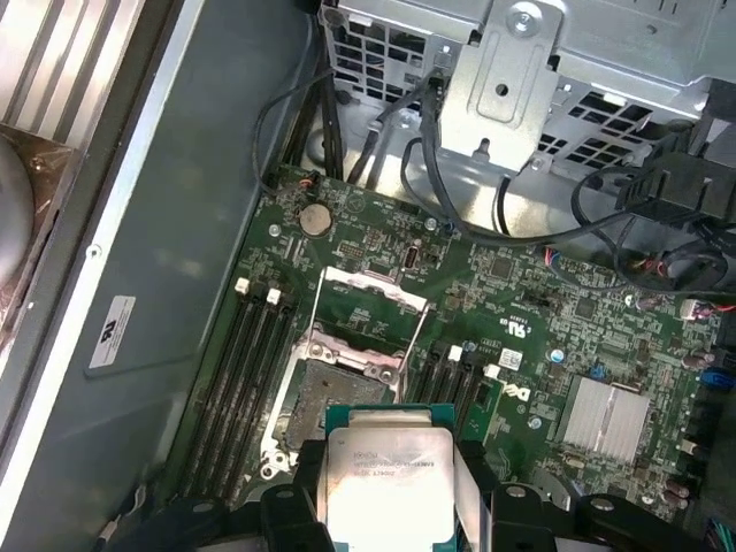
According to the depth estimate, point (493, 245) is 0.287 meters from the camera.
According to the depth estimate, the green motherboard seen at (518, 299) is 0.290 meters from the camera.
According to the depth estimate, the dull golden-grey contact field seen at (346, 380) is 0.285 meters from the camera.
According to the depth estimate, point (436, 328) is 0.289 meters from the camera.
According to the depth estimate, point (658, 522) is 0.098 meters from the camera.
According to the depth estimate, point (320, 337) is 0.279 meters from the camera.
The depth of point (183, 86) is 0.161 meters.
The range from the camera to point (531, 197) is 0.308 meters.
